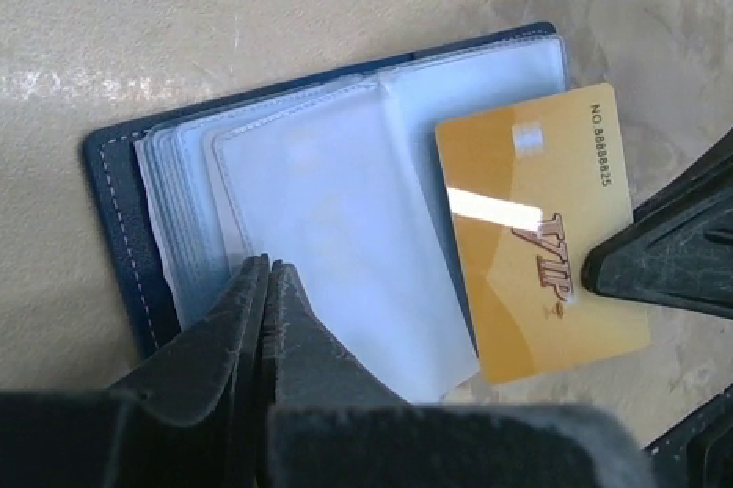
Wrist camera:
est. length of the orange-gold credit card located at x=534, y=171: 3.3 inches
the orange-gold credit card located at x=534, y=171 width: 2.1 inches
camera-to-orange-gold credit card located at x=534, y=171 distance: 7.1 inches
